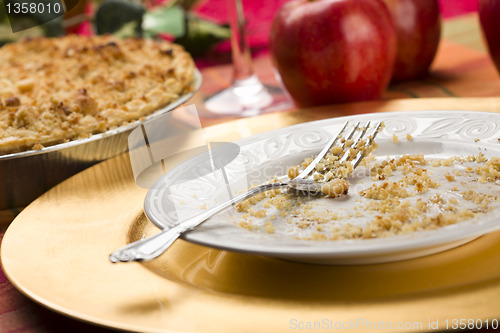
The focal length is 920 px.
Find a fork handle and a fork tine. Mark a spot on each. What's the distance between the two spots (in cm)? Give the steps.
Fork handle: pixel (173, 233), depth ≈ 41.9 cm
Fork tine: pixel (322, 153), depth ≈ 52.9 cm
Gap in the image plane ≈ 8.5 cm
Depth gap = 52.9 − 41.9 = 11.0 cm
Distance = √(gap in the image plane² + depth gap²) = √(8.5² + 11.0²) = 13.9 cm
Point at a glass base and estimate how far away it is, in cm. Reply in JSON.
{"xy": [246, 100], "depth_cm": 78.4}
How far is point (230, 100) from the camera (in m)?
0.791
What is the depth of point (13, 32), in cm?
95.7
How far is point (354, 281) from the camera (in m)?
0.410
